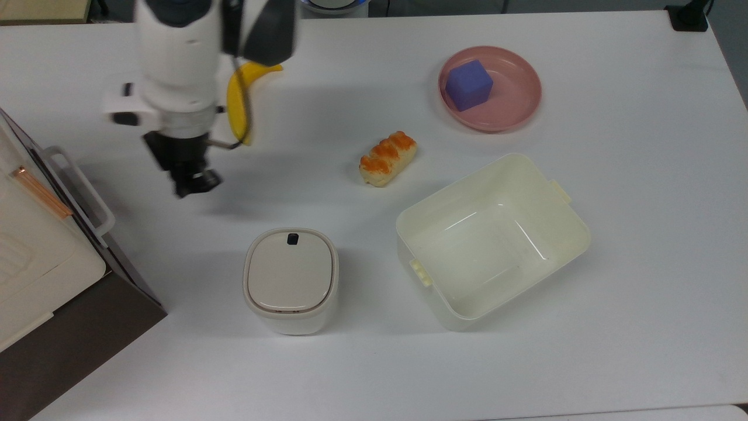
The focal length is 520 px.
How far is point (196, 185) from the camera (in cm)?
72.8
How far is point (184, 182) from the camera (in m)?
0.753
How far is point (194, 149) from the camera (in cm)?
67.1
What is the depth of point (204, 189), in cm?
71.8
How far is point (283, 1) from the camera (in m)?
0.601
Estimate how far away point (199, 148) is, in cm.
67.8
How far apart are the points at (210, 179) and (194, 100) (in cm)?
15.5
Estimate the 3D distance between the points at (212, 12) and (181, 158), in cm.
21.8
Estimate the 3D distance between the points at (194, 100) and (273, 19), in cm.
13.0
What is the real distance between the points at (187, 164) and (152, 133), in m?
0.067
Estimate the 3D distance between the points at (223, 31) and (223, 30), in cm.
0.1
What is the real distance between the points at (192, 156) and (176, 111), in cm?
10.0
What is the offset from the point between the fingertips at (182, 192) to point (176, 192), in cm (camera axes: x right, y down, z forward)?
-0.5, 0.0, -1.3
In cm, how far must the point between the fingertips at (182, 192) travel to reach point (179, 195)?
1.5
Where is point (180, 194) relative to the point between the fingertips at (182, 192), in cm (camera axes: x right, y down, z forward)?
0.3, 0.3, -1.6
